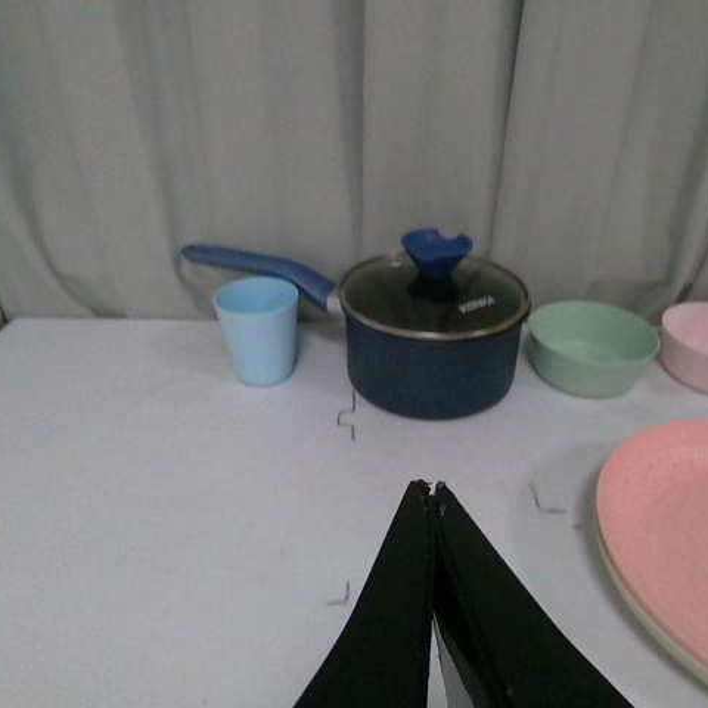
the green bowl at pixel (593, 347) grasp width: 0.113 metres
